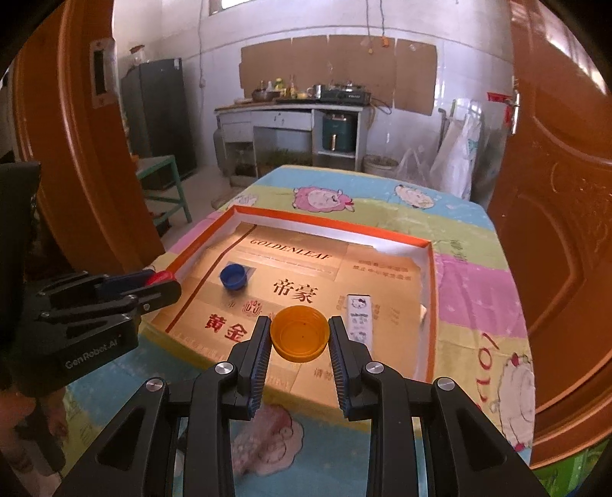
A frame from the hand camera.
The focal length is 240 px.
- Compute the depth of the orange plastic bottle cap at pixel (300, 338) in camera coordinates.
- 114 mm
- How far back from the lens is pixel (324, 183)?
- 493 mm
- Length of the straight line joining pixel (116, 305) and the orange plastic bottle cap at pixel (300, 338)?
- 108 mm
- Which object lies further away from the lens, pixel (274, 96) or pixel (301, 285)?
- Pixel (274, 96)
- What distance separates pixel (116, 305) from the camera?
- 105 mm
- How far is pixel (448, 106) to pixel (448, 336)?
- 2020 mm
